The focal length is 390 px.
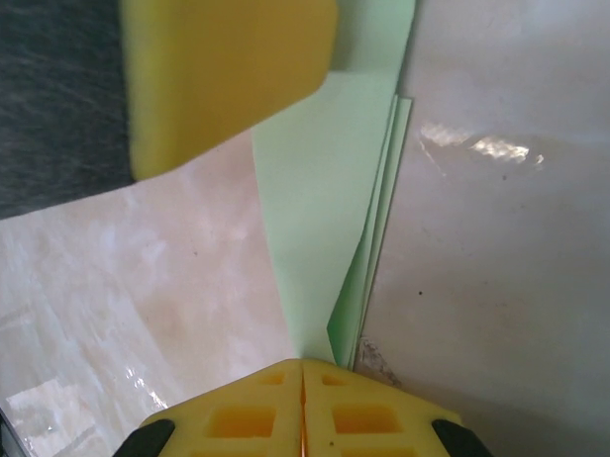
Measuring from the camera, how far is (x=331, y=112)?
7.9cm

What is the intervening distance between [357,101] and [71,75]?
5.2 centimetres

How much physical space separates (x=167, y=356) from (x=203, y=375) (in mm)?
19

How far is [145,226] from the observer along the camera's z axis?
126 mm

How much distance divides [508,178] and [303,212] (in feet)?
0.135

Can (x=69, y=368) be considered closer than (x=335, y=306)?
No

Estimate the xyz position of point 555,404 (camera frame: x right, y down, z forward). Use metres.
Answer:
(0.040, 0.028, 0.062)

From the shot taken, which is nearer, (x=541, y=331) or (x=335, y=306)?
(x=541, y=331)

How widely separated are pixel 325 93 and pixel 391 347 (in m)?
0.053

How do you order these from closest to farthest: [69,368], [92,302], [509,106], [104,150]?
[104,150]
[509,106]
[92,302]
[69,368]

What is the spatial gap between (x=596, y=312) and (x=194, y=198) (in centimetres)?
9.3

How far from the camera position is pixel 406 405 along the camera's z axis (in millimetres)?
68

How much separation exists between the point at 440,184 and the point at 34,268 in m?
0.202

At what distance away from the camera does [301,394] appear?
7.3 cm

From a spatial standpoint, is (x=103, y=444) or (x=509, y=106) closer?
(x=509, y=106)

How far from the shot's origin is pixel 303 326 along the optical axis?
91 mm

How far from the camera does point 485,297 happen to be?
66 mm

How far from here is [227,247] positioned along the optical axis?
0.103m

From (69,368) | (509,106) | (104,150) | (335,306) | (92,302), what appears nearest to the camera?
(104,150)

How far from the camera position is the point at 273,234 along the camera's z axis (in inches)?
3.64

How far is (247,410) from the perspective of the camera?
0.230ft

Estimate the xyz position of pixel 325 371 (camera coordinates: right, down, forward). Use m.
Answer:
(0.004, 0.030, 0.082)

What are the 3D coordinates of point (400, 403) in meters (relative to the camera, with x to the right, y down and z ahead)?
(0.017, 0.031, 0.069)
